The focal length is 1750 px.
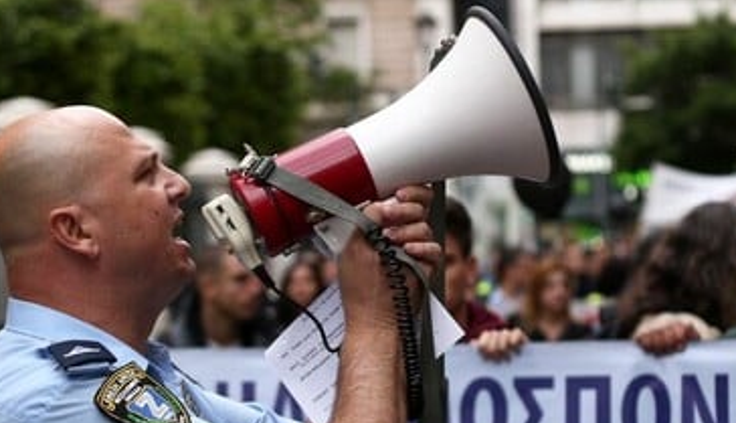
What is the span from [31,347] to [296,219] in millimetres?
427

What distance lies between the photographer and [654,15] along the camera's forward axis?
4618cm

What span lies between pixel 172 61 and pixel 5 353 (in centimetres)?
2256

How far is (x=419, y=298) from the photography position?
8.28 ft

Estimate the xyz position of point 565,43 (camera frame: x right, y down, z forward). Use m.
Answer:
(5.26, -4.48, 46.72)

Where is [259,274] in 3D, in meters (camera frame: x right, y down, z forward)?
(-0.16, 0.09, 2.53)

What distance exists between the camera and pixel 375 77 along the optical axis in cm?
4136

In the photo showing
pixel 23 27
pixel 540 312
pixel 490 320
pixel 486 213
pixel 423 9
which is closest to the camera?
pixel 490 320

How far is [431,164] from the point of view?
250cm

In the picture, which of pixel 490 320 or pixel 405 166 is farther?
pixel 490 320

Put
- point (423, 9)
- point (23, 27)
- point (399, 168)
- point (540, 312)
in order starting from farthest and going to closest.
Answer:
point (423, 9), point (23, 27), point (540, 312), point (399, 168)

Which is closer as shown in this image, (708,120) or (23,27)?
(23,27)

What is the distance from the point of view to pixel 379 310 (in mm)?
2477

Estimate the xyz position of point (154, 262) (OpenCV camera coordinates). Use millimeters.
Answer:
(-313, 74, 2573)

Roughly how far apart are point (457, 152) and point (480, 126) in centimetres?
5

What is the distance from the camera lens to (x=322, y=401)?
258 centimetres

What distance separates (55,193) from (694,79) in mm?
35187

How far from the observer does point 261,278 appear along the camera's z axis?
2.54 m

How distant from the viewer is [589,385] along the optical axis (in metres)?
4.59

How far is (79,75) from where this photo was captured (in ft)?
62.0

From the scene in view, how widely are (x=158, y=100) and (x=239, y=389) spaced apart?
777 inches

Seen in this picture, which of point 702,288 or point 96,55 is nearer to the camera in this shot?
point 702,288

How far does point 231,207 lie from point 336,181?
0.50 ft
